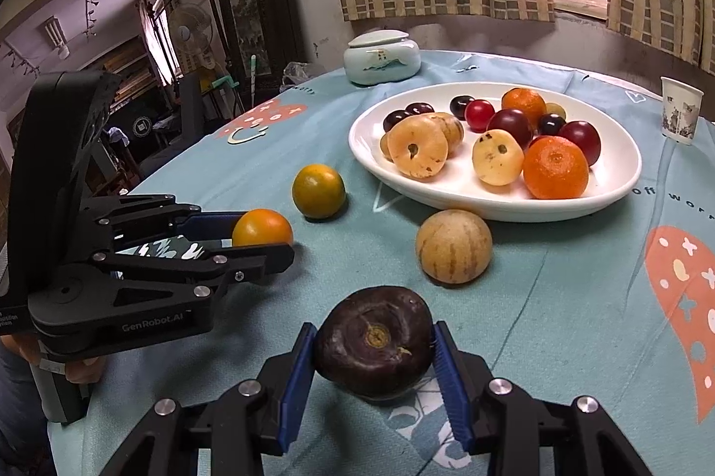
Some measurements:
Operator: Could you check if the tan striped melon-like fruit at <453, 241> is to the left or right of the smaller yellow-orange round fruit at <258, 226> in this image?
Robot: right
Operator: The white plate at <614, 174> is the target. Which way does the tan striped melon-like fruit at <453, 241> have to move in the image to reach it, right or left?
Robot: right
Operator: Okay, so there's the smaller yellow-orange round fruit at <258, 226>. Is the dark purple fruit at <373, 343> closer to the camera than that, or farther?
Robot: closer
